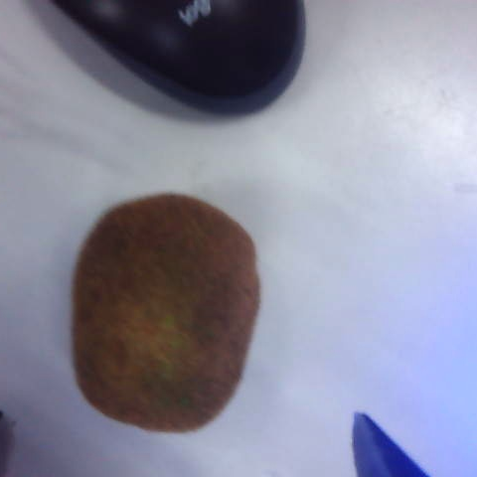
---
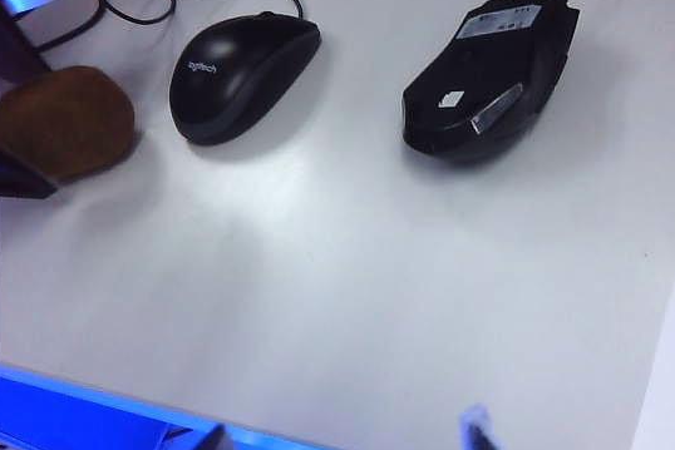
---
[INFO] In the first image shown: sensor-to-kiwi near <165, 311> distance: 115 mm
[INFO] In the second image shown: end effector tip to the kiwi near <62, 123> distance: 285 mm
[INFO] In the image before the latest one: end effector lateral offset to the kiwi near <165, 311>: Left: 6 mm
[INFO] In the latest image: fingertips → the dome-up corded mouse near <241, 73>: 257 mm
